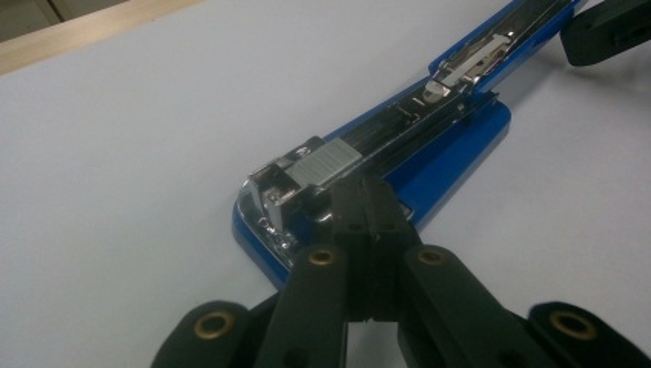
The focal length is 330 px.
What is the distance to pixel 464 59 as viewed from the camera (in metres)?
0.15

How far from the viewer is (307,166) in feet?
0.30

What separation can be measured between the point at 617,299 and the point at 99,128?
23.4cm

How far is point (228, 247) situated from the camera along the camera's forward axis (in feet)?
0.42

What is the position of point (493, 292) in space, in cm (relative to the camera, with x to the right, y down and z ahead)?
(5.9, 3.8, 11.6)

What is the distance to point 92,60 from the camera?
0.680 feet

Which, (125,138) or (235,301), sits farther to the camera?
(125,138)

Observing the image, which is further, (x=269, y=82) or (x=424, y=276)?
(x=269, y=82)

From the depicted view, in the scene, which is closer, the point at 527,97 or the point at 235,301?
the point at 235,301

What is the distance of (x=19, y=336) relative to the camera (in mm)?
109

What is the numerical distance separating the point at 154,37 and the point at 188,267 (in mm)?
175

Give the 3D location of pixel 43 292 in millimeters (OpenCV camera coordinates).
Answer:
(-101, 39, 118)

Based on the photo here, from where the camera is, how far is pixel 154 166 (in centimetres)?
15.3

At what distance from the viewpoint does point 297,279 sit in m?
0.07

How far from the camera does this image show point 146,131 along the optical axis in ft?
0.55

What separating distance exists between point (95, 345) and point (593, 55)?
254 mm

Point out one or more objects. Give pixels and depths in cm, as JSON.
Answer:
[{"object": "opened blue stapler", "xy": [399, 144], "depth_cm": 12.3}, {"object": "white desk", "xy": [138, 138], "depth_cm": 16.5}]

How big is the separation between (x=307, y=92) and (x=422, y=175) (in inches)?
3.34
